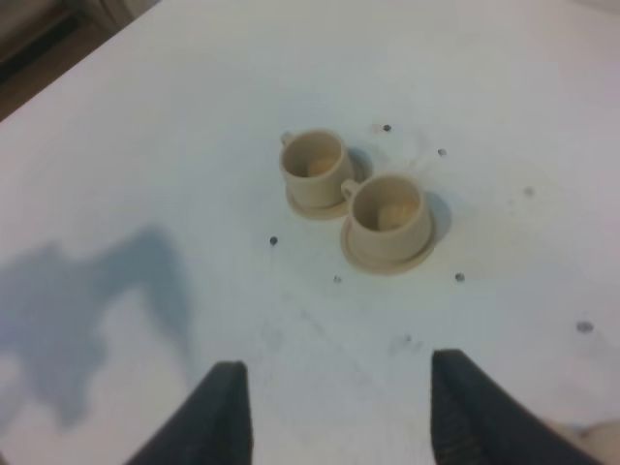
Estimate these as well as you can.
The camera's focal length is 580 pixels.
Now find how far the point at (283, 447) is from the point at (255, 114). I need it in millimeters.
318 millimeters.
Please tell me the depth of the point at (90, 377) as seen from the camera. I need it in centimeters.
44.7 centimeters.
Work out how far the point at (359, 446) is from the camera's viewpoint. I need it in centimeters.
36.1 centimeters.
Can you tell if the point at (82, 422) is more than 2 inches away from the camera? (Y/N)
Y.
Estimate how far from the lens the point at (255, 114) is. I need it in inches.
22.3 inches.
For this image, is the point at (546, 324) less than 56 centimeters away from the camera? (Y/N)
Y.
